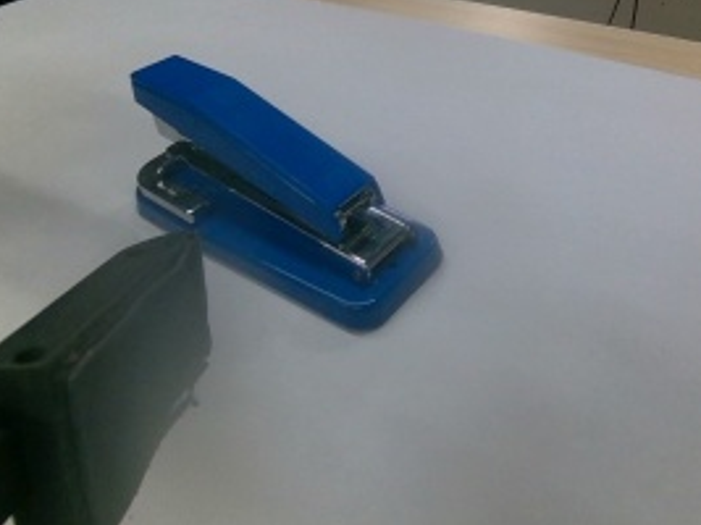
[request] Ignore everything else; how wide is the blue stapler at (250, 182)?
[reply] 6.0 cm
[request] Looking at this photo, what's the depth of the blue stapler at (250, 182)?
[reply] 21.6 cm
